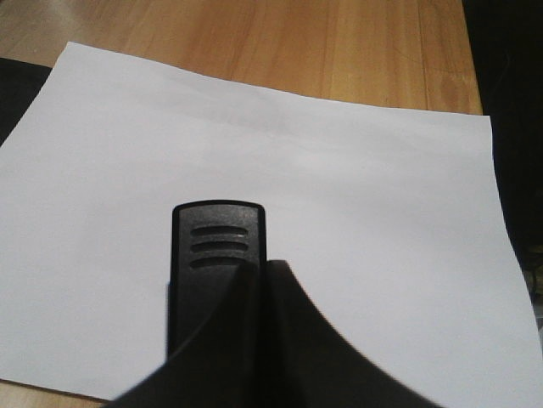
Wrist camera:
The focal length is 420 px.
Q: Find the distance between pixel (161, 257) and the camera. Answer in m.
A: 0.234
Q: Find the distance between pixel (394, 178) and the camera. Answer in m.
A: 0.266
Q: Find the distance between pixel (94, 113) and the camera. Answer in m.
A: 0.291
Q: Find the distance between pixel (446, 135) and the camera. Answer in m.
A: 0.288
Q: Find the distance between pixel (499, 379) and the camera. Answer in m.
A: 0.200
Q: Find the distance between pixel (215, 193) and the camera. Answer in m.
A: 0.259
